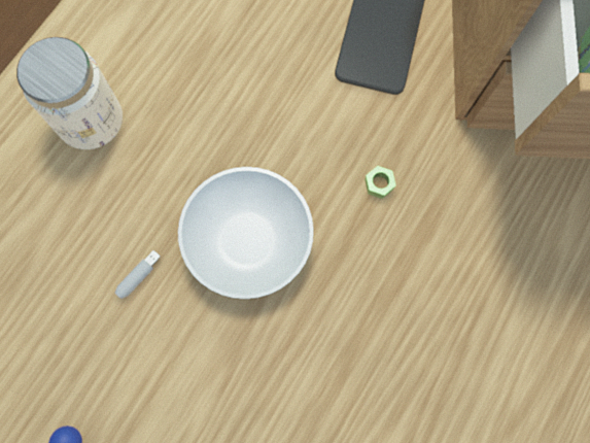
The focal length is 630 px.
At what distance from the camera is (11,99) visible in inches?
25.02

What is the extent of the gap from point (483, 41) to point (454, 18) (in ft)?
0.390

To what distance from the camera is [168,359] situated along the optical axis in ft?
1.888

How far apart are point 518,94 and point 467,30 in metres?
0.138

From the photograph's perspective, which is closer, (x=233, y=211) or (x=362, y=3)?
(x=233, y=211)

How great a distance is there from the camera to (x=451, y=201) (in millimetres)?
617

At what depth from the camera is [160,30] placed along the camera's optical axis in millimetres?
657

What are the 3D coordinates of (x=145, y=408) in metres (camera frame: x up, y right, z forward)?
(-0.165, -0.132, 0.564)

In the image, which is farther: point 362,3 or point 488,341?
point 362,3

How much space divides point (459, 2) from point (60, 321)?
19.53 inches

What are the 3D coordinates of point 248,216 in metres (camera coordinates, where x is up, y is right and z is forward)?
(0.004, -0.044, 0.605)

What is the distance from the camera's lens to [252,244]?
59.9 centimetres

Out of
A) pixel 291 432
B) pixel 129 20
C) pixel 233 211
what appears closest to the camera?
pixel 291 432

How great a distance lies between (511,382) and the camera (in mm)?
575

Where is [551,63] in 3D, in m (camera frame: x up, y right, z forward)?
(0.108, 0.175, 0.431)

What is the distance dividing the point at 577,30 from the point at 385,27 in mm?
199

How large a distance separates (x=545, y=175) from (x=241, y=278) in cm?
31.4

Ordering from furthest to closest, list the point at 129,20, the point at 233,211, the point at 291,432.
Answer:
the point at 129,20
the point at 233,211
the point at 291,432

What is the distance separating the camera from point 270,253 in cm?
59.7

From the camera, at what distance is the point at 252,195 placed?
605 mm

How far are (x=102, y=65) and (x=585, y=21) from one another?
1.488 ft

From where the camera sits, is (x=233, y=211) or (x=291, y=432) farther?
(x=233, y=211)

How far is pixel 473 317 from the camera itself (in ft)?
1.933
